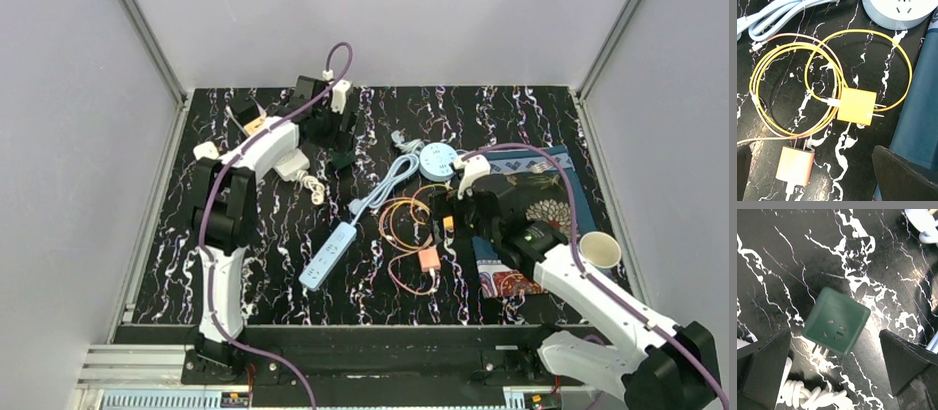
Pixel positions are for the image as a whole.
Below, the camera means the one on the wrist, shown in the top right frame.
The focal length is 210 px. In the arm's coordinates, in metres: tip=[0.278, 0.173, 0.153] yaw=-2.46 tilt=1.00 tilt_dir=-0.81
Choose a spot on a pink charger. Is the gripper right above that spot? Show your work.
Pink charger: pixel (794, 166)
Spot straight below the gripper: (826, 149)
Error right in the picture: about -0.038 m
Error up in the picture: about -0.020 m
Picture right, in the arm's axes = (cos(yaw), sin(yaw)) = (cos(-2.46), sin(-2.46)) = (-0.777, -0.630)
Picture up, in the arm's axes = (-sin(yaw), cos(yaw)) = (0.630, -0.777)
Move = error right * picture right + error up * picture up = -0.038 * (-0.777, -0.630) + (-0.020) * (0.630, -0.777) = (0.017, 0.039) m
Target = tip + move = (0.278, 0.173) + (0.017, 0.039) = (0.295, 0.212) m
Length of the move = sqrt(0.017^2 + 0.039^2) = 0.043 m
Lined up (within 0.02 m)? 0.043 >= 0.02, so no
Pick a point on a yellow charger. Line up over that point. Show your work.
Yellow charger: pixel (856, 105)
Spot straight below the gripper: (826, 149)
Error right in the picture: about 0.041 m
Error up in the picture: about 0.053 m
Picture right, in the arm's axes = (cos(yaw), sin(yaw)) = (cos(-2.46), sin(-2.46)) = (-0.777, -0.630)
Picture up, in the arm's axes = (-sin(yaw), cos(yaw)) = (0.630, -0.777)
Move = error right * picture right + error up * picture up = 0.041 * (-0.777, -0.630) + 0.053 * (0.630, -0.777) = (0.002, -0.067) m
Target = tip + move = (0.278, 0.173) + (0.002, -0.067) = (0.280, 0.106) m
Length of the move = sqrt(0.002^2 + (-0.067)^2) = 0.067 m
Lined up already (within 0.02 m)? 0.067 >= 0.02, so no
